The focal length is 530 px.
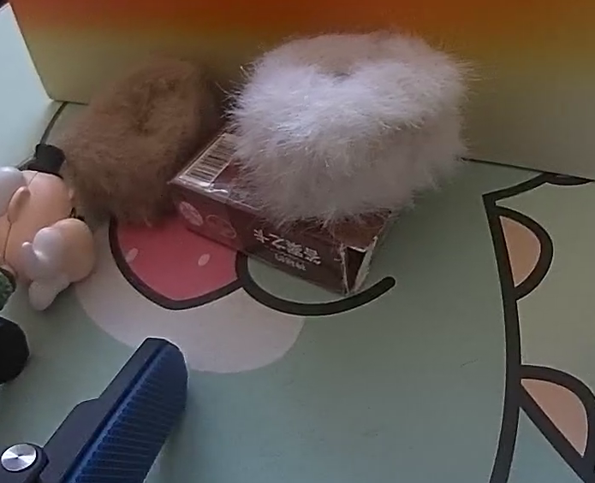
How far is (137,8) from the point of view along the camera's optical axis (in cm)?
16.8

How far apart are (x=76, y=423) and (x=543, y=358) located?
105 millimetres

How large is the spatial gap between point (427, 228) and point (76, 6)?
155mm

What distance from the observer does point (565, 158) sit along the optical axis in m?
0.15

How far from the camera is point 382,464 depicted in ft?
0.35

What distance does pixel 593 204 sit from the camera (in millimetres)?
145

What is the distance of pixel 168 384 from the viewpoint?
114 mm

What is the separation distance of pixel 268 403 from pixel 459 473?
0.05 m

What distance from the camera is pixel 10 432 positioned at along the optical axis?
126 mm

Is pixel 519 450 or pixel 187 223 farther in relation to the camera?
pixel 187 223

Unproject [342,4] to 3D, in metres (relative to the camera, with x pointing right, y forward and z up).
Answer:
(0.011, 0.137, 0.066)

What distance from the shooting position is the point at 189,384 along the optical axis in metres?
0.13

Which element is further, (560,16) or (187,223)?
(187,223)

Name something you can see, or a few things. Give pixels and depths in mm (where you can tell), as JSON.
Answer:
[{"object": "brown fluffy scrunchie", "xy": [143, 138], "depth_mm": 156}, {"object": "white fluffy scrunchie", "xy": [348, 118]}, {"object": "brown carton", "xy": [288, 220]}]

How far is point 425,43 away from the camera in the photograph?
0.13 meters

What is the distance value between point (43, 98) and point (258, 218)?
0.578 feet

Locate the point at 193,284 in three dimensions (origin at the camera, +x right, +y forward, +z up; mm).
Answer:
(-30, 151, -12)
